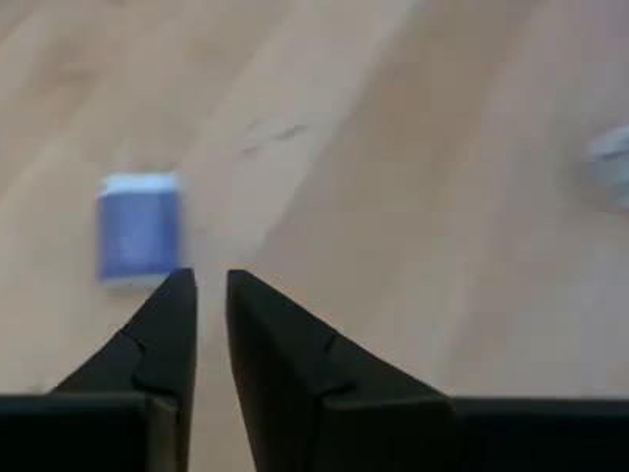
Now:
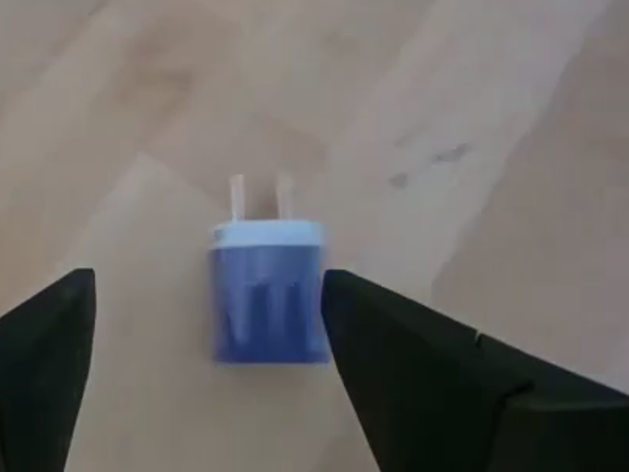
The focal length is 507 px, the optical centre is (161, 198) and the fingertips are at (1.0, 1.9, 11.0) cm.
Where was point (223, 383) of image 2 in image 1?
[105, 297]
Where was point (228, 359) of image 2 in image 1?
[110, 275]
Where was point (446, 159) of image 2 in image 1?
[282, 138]
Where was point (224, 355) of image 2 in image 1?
[107, 273]
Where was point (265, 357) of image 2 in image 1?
[138, 271]
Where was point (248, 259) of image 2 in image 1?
[127, 203]
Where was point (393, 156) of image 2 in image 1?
[243, 135]
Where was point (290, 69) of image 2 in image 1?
[169, 70]
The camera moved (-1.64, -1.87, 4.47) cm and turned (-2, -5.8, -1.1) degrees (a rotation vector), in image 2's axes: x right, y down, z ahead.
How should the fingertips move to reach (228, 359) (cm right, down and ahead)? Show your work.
Match in image 1: (110, 275)
Lens distortion: small
Corrected for the turn = (110, 275) rotated by (2, 5.8, 1.1) degrees = (160, 256)
Disparity in y = 256 - 359 = -103 px
Pixels from centre = 256 - 198 = 58 px
Depth = (focal length · move down - pixels from centre · move ahead) / disparity = (507 · (-1.87) - 58 · 4.47) / (-103) = (-948.09 - 259.26) / (-103) = -1207.35 / (-103) = 11.7 cm
Right of the camera = (x - centre x) · depth / focal length = (228 - 161) · 11.7 / 507 = 1.5 cm
Down from the camera = (y - centre y) · depth / focal length = (359 - 198) · 11.7 / 507 = 3.7 cm
From the fingertips = (right, down, depth) - fingertips = (1.5, 3.7, 11.7) - (1.0, 1.9, 11.0) = (0.5, 1.8, 0.7) cm
Would closing now pinch that exact spot? no
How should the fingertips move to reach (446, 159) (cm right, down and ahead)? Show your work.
Match in image 1: (282, 138)
Lens distortion: small
Corrected for the turn = (282, 138) rotated by (2, 5.8, 1.1) degrees = (340, 121)
Disparity in x = 340 - 446 = -106 px
Pixels from centre = 340 - 161 = 179 px
Depth = (focal length · move right - pixels from centre · move ahead) / disparity = (507 · (-1.64) - 179 · 4.47) / (-106) = (-831.48 - 800.13) / (-106) = -1631.61 / (-106) = 15.4 cm
Right of the camera = (x - centre x) · depth / focal length = (446 - 161) · 15.4 / 507 = 8.7 cm
Down from the camera = (y - centre y) · depth / focal length = (159 - 198) · 15.4 / 507 = -1.2 cm
From the fingertips = (right, down, depth) - fingertips = (8.7, -1.2, 15.4) - (1.0, 1.9, 11.0) = (7.7, -3.1, 4.4) cm
Would closing now pinch that exact spot? no
